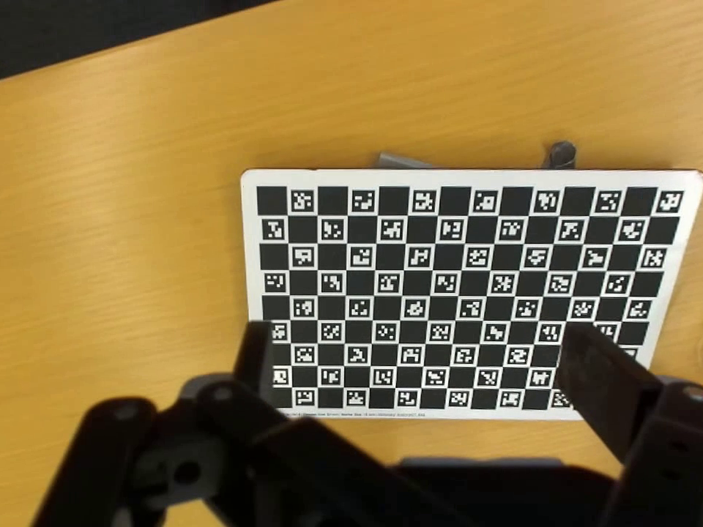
Q: Distance of the spot at (136, 156) from the lens? In centimetres, please.
A: The z-distance from the camera to the spot at (136, 156) is 35.8 centimetres.
Q: From the camera, how far is the spot at (170, 462)? In centimetres, please.
A: The distance from the camera to the spot at (170, 462) is 10.8 centimetres.
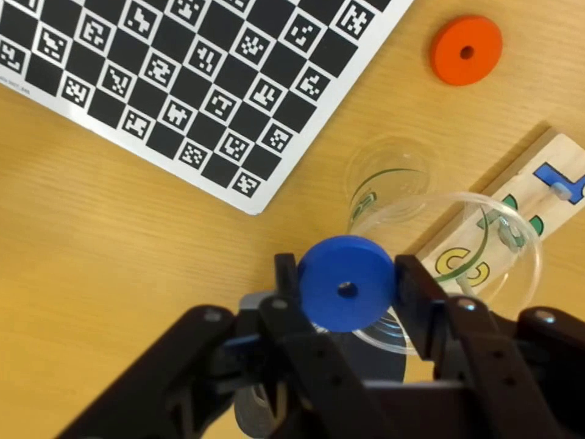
Q: Distance of the spot at (30, 380) from the lens? In centimetres, please.
A: The z-distance from the camera to the spot at (30, 380) is 42.2 centimetres.
Q: From the camera, how far is the spot at (473, 133)? In centimetres, please.
A: The distance from the camera to the spot at (473, 133) is 28.7 centimetres.
